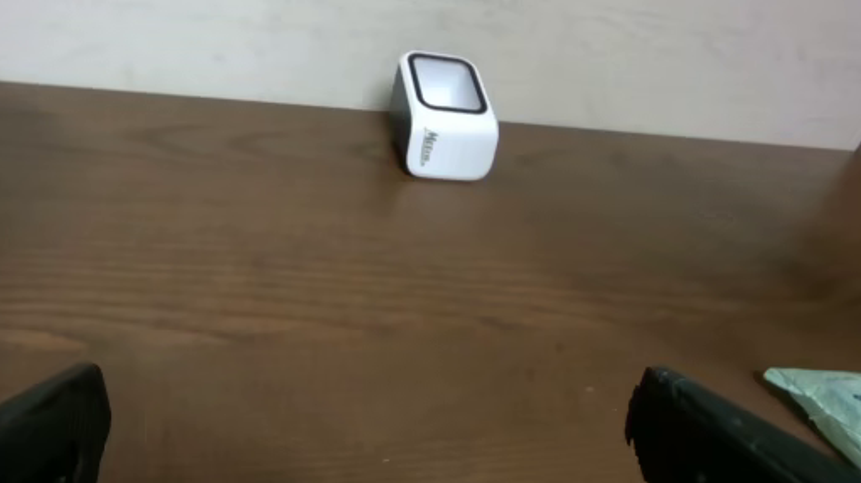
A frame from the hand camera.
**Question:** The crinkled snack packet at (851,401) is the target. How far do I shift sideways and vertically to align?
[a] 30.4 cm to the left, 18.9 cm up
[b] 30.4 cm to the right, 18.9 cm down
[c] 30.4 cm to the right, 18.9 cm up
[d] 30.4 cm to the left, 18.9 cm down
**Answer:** [b]

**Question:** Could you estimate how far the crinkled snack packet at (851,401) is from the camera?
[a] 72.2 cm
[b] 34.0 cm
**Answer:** [b]

